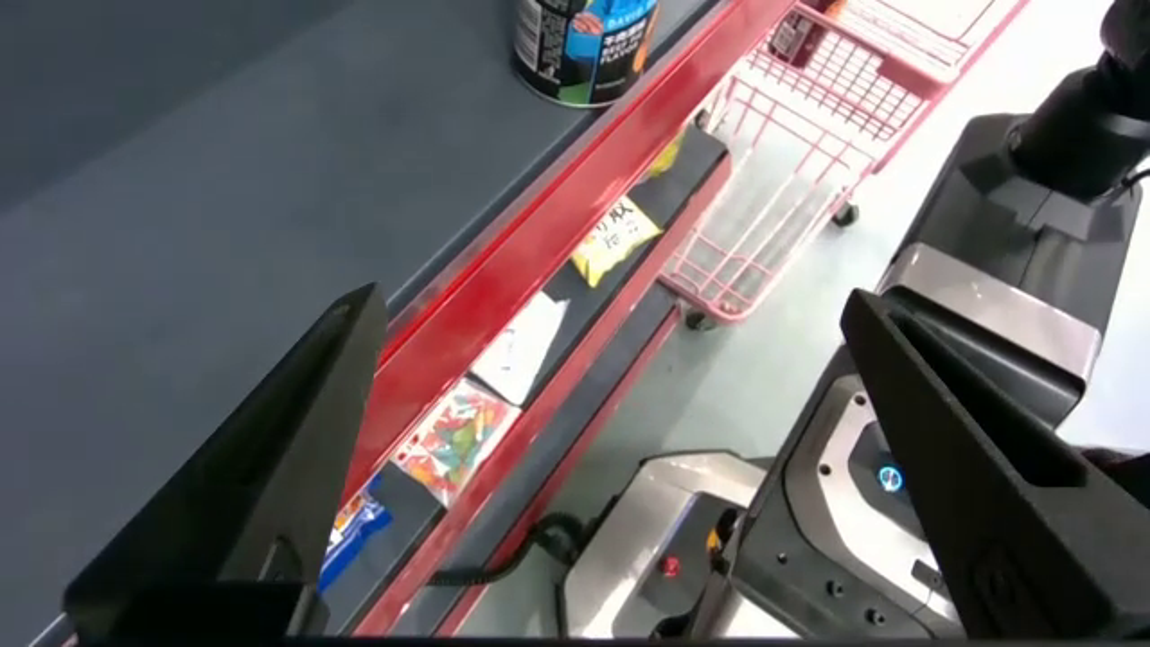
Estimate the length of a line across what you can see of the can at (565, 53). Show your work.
Actual span: about 6.3 cm
Opposite edges: (514, 53), (647, 53)
Apparent span = 647 - 514 = 133 px
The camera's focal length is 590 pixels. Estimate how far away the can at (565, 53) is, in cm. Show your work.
Depth = focal length * actual span / apparent span = 590 * 6.3 / 133 = 27.9 cm
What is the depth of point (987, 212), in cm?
47.8
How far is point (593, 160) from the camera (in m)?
0.279
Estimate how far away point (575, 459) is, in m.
1.063
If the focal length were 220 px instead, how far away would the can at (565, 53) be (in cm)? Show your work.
Depth = focal length * actual span / apparent span = 220 * 6.3 / 133 = 10.4 cm
